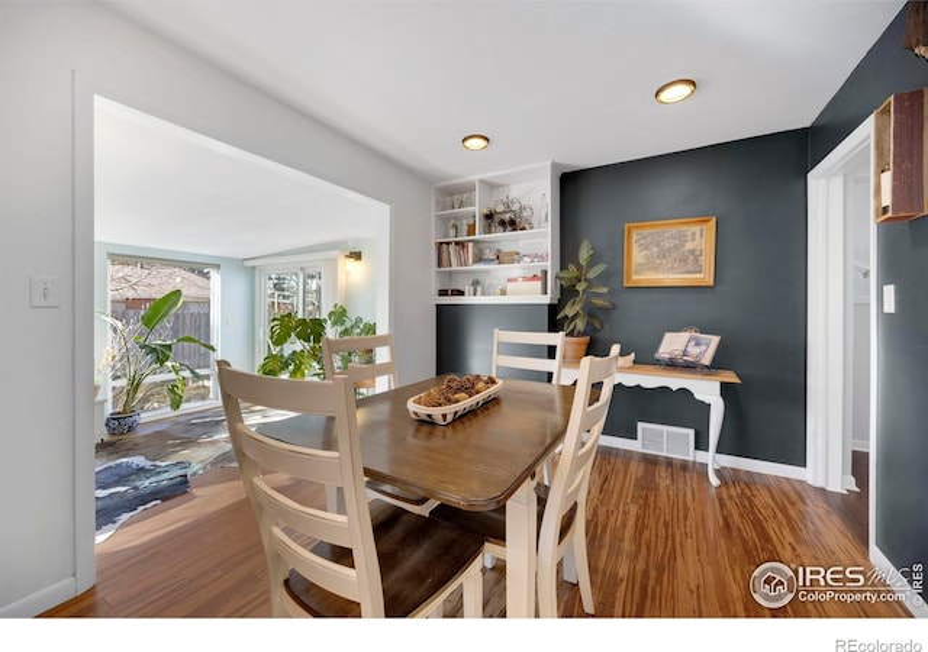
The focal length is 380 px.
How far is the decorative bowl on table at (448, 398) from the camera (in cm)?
138.0
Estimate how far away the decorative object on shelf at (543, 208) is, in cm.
336.8
